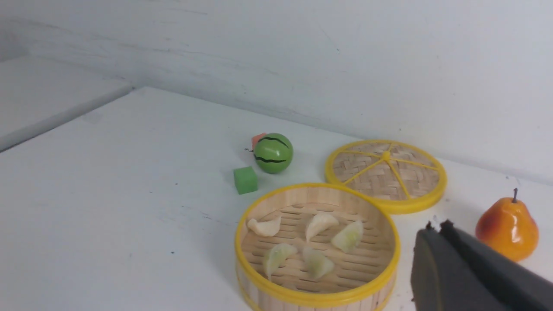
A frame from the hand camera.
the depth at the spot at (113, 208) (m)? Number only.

0.705

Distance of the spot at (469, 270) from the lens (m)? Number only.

0.088

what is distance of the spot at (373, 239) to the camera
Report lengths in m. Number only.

0.565

